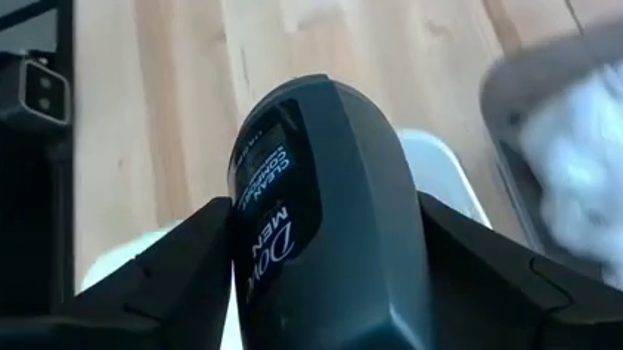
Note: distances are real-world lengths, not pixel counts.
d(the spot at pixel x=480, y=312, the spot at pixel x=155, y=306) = 1.9 in
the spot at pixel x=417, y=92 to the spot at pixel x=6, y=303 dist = 13.4 in
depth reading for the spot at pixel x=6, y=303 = 14.1 in
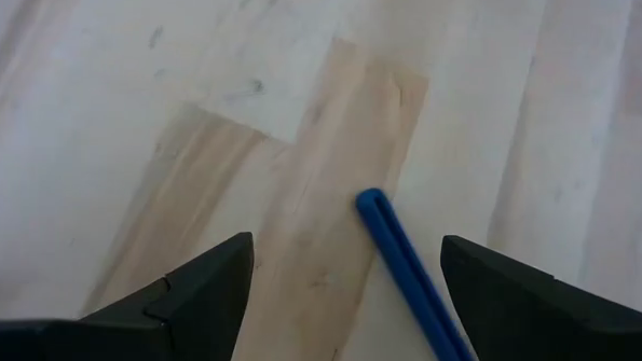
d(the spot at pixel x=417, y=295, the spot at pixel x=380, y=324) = 0.7 in
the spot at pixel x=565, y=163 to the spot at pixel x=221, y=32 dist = 6.3 in
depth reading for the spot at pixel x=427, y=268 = 5.4 in
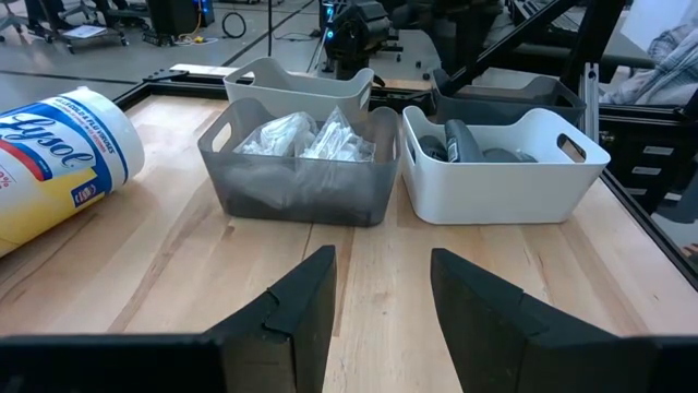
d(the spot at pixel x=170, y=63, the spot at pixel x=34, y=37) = 68.9 in
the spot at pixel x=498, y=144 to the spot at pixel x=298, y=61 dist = 125.7 in
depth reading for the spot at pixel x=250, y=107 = 17.3 in
